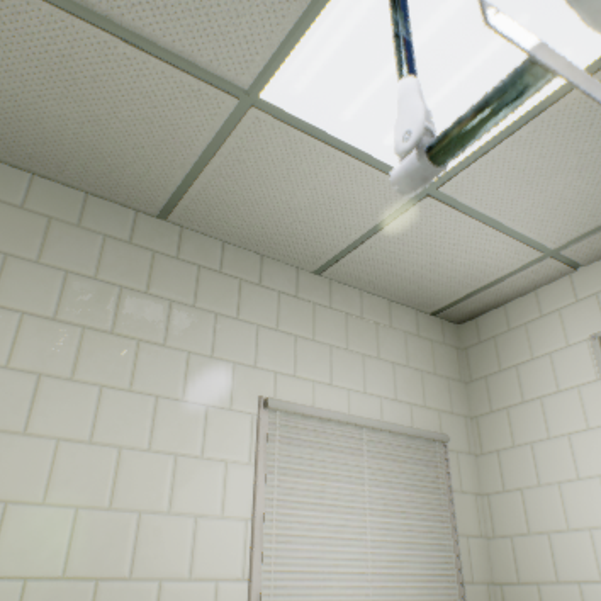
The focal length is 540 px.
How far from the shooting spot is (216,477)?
2543 millimetres

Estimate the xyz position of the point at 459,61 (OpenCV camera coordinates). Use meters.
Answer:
(0.60, -0.89, 2.00)

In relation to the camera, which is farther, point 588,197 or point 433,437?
point 433,437

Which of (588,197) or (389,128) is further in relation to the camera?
(588,197)

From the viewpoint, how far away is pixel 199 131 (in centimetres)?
234

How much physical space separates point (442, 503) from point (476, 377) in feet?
3.08

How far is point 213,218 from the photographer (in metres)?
2.89

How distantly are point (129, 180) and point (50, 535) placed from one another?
156 centimetres

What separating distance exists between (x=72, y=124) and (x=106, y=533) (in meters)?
1.69

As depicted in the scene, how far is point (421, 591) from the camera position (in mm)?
2873

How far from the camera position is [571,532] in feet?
9.56

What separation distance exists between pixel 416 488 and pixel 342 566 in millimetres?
689

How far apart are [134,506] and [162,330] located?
81 cm

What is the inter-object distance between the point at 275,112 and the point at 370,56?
465 millimetres

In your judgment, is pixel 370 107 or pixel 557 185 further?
pixel 557 185

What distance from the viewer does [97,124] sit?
2.32m

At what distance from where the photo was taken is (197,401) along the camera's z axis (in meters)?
2.64

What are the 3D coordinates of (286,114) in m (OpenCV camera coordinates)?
(-0.06, -0.78, 2.26)

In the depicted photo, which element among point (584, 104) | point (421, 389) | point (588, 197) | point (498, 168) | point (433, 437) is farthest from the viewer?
point (421, 389)

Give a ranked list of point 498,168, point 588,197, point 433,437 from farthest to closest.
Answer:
point 433,437 → point 588,197 → point 498,168

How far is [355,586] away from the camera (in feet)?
8.76

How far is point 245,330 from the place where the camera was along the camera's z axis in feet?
9.68

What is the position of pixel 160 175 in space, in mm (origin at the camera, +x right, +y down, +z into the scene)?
(-661, -597, 2596)
